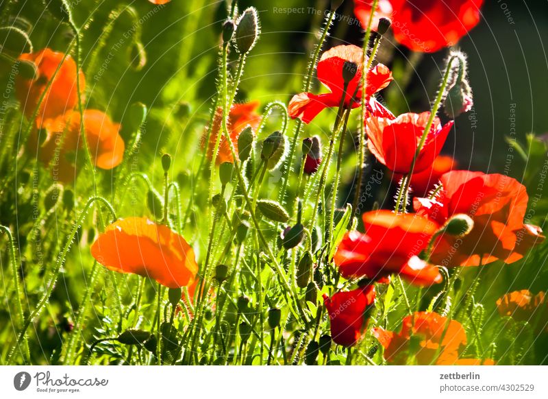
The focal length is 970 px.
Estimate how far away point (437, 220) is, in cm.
46.4
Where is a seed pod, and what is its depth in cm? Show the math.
Pixel: (247, 30)
Endpoints: (242, 53), (251, 7)
Size in the image = √((251 − 242)² + (53 − 7)²) = 47 px
Actual size ≈ 2.1 cm
Distance = focal length × actual size ÷ size in the image = 970 × 2.1 ÷ 47 = 43.3 cm
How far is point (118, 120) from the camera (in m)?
0.51
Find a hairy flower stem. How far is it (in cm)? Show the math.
Pixel: (306, 89)
Endpoints: (280, 201), (332, 9)
Size in the image = √((332 − 280)² + (201 − 9)²) = 199 px
Actual size ≈ 9.9 cm
Distance = focal length × actual size ÷ size in the image = 970 × 9.9 ÷ 199 = 48.3 cm
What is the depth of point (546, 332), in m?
0.55
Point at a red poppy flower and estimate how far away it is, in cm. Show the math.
Pixel: (486, 214)
Endpoints: (414, 199), (543, 238)
Size in the image = √((543 − 414)² + (238 − 199)²) = 135 px
Actual size ≈ 6.7 cm
Distance = focal length × actual size ÷ size in the image = 970 × 6.7 ÷ 135 = 48.1 cm
